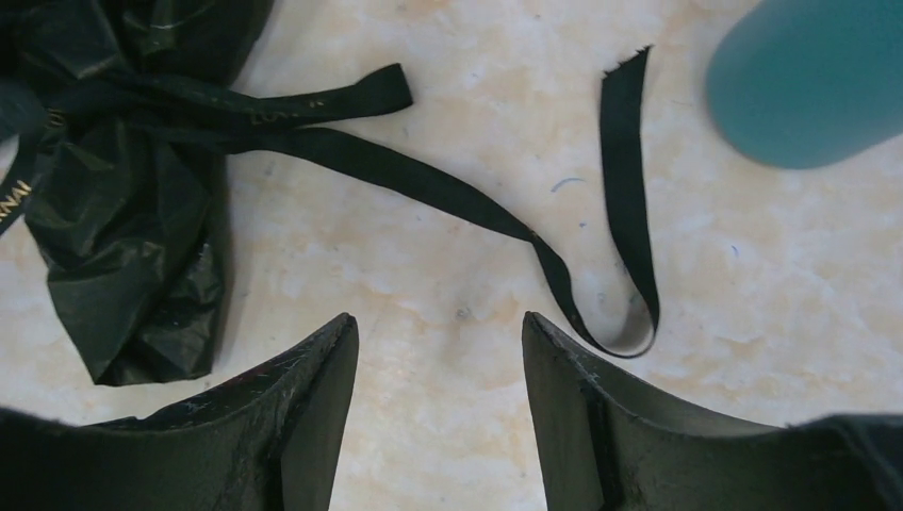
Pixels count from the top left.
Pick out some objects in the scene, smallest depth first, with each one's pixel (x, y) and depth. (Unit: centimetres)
1. teal container: [795, 83]; 21.0 cm
2. black ribbon: [176, 110]; 25.7 cm
3. black plastic bag: [125, 118]; 25.7 cm

